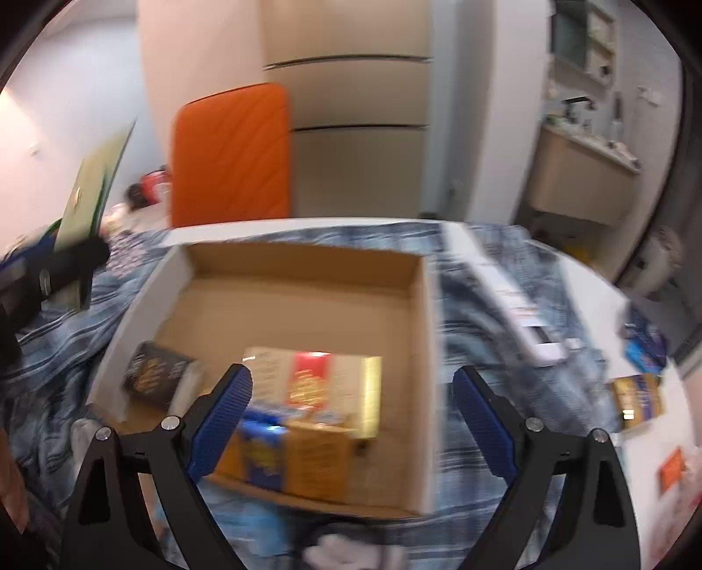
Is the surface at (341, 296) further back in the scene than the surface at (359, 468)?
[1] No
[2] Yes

[2] Yes

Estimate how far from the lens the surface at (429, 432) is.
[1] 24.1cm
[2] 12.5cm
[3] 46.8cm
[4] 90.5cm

[2] 12.5cm

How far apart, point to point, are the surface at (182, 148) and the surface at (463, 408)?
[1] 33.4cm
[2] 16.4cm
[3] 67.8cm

[3] 67.8cm

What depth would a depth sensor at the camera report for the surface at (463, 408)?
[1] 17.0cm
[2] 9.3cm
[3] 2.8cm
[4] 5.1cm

[2] 9.3cm

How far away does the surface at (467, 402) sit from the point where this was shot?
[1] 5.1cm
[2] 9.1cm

[2] 9.1cm

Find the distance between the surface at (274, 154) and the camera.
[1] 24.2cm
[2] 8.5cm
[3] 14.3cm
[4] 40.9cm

[4] 40.9cm

